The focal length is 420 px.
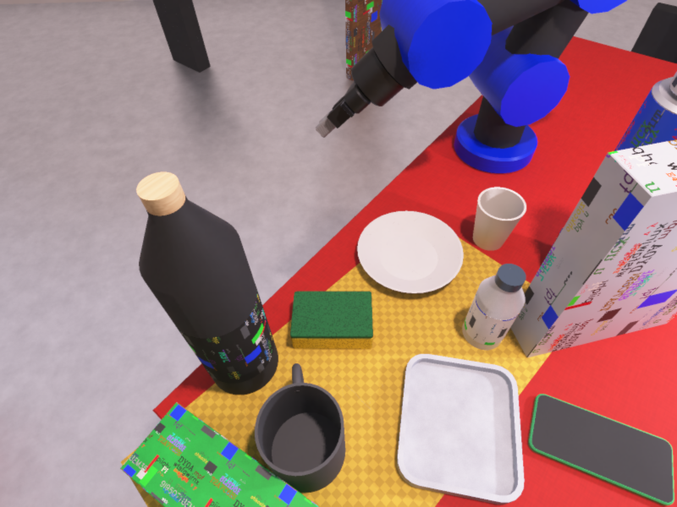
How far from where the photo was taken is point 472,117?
808 mm

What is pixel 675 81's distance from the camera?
0.387 metres

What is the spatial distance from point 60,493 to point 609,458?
3.796 ft

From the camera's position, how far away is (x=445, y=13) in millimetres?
490

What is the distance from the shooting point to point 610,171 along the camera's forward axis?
0.349 metres

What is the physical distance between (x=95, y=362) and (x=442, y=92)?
180.0 centimetres

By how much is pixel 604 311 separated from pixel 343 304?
1.005 feet

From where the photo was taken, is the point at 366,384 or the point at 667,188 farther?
the point at 366,384

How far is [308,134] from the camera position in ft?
6.031

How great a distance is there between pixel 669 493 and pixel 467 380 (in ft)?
0.732

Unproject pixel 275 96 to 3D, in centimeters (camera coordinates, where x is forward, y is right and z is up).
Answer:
(203.0, -30.4, 75.6)

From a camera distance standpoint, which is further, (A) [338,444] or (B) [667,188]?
(A) [338,444]

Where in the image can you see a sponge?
[332, 320]

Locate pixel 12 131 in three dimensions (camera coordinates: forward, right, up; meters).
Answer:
(1.918, -1.485, 0.556)

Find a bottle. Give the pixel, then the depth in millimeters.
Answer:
(495, 308), 479 millimeters

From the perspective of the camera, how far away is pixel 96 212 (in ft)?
5.191

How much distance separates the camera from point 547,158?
30.79 inches

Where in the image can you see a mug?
[301, 434]

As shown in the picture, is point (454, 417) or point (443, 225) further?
point (443, 225)

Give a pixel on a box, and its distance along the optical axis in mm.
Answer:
(609, 257), 377 mm

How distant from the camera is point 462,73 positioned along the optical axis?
0.556m
